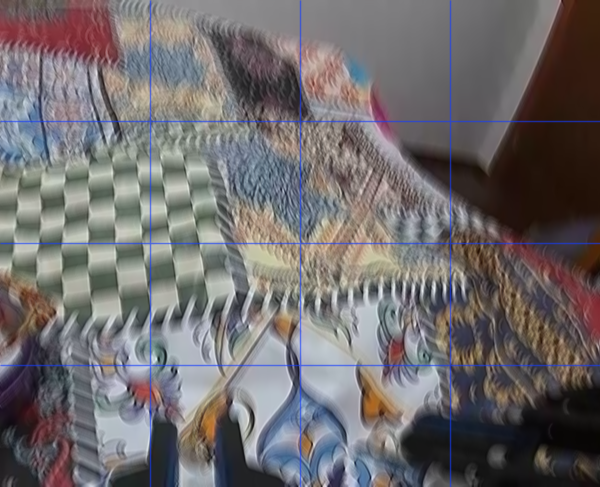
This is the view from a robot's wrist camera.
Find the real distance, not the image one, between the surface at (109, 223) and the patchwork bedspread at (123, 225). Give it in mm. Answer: 8 millimetres
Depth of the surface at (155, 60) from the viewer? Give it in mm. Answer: 583 millimetres
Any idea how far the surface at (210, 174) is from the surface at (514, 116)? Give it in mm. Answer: 2217 millimetres
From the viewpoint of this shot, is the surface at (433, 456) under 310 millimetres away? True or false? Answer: true
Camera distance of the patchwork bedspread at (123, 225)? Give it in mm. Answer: 234 millimetres
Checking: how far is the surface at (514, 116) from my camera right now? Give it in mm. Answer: 2058 millimetres
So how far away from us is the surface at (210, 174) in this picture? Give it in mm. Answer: 270 millimetres
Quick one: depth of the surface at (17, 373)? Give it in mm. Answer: 141 millimetres
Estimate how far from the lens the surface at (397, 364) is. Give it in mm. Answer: 240 millimetres
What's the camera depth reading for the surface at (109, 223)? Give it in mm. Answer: 231 millimetres
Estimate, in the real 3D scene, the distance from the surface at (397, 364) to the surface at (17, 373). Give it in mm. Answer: 189 millimetres
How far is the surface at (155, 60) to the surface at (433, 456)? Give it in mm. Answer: 596 millimetres
